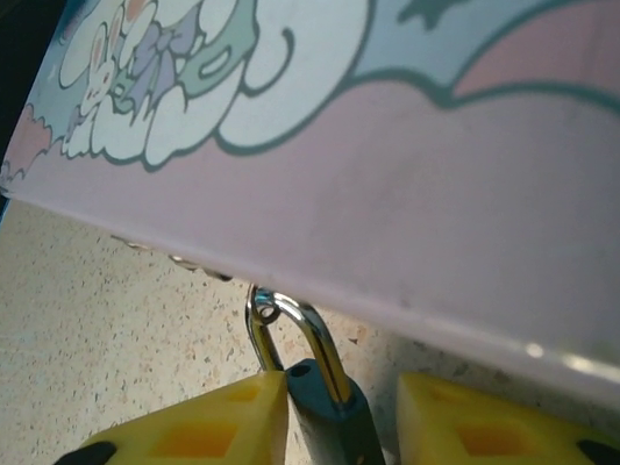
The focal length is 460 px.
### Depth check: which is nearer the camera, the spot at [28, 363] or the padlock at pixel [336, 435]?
the padlock at pixel [336, 435]

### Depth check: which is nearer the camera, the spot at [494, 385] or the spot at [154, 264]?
the spot at [494, 385]

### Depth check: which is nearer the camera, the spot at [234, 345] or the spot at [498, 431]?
the spot at [498, 431]

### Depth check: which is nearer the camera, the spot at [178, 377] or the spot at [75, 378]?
the spot at [178, 377]

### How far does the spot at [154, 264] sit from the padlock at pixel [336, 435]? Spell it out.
six inches

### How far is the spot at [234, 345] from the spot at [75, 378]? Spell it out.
five inches

